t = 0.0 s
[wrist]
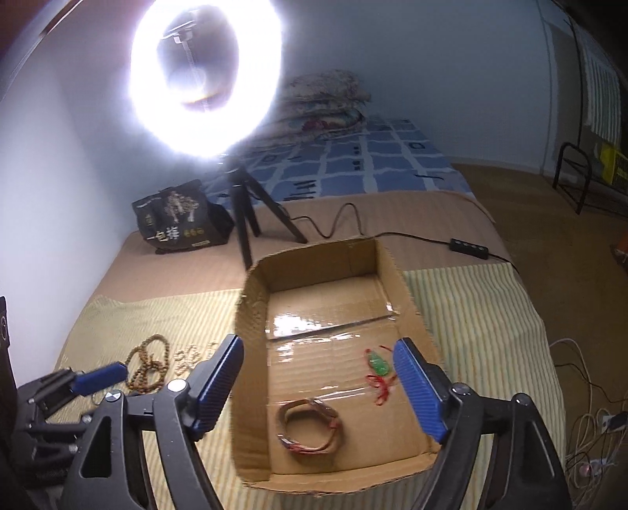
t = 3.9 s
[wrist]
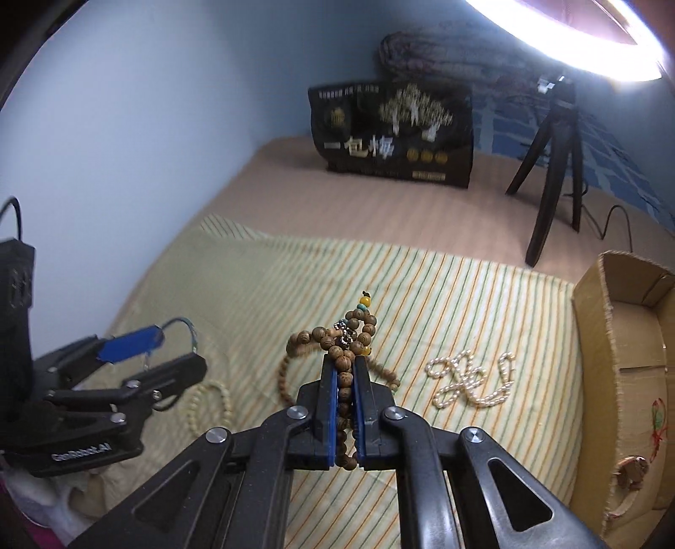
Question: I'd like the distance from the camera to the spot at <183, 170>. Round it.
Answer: 38 cm, roughly.

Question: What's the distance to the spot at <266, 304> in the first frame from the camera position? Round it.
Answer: Estimated at 32 cm.

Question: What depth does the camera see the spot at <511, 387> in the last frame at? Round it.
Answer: I'd say 16 cm.

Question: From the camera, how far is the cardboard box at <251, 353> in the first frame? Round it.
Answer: Its depth is about 24 cm.

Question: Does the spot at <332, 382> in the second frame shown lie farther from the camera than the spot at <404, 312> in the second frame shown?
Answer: nope

